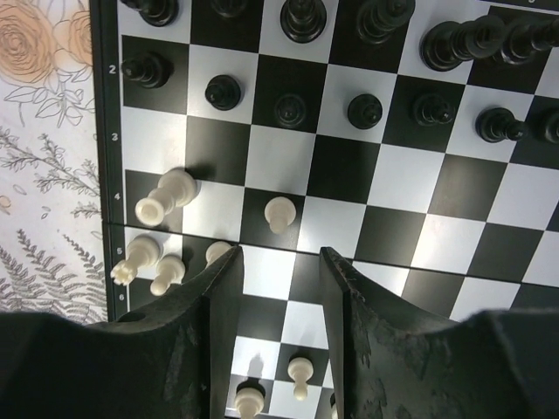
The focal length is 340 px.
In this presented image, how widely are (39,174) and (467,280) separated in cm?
25.2

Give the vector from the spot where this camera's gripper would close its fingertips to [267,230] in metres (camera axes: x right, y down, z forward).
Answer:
(-0.006, -0.010, 0.035)

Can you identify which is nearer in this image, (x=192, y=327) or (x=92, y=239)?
(x=192, y=327)

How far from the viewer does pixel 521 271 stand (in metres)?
0.18

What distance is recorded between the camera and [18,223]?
20.9 cm

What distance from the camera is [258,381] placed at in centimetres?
22.3

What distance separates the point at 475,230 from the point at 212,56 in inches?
6.16

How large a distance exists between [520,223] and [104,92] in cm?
21.9

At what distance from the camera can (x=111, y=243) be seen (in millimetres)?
193

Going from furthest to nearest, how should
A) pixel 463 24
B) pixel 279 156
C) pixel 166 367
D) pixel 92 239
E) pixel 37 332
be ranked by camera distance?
pixel 92 239, pixel 279 156, pixel 463 24, pixel 166 367, pixel 37 332

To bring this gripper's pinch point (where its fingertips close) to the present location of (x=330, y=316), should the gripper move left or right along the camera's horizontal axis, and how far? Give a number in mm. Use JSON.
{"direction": "right", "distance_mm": 18}

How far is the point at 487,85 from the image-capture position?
0.15 meters

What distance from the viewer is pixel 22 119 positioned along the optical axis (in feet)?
0.61

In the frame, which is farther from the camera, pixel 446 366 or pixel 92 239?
pixel 92 239

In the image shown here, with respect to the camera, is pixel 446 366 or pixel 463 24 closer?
pixel 446 366

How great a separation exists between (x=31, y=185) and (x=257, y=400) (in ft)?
0.63

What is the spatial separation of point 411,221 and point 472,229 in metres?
0.03

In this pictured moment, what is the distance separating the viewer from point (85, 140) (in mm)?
188

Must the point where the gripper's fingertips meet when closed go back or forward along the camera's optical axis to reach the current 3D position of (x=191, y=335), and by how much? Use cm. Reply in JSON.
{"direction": "back", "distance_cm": 7.6}

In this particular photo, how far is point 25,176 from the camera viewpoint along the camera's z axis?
0.649 feet

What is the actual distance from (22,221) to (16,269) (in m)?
0.04

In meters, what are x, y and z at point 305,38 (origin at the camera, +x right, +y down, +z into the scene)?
(0.009, -0.074, 0.145)

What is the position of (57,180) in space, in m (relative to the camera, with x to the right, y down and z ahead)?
(-0.132, -0.019, 0.198)

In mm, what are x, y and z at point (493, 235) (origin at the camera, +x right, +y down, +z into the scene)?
(110, 12, 178)

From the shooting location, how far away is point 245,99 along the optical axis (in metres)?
0.16

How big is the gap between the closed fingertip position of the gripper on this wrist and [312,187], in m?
0.04

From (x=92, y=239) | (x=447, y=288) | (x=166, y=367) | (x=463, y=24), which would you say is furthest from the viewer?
(x=92, y=239)
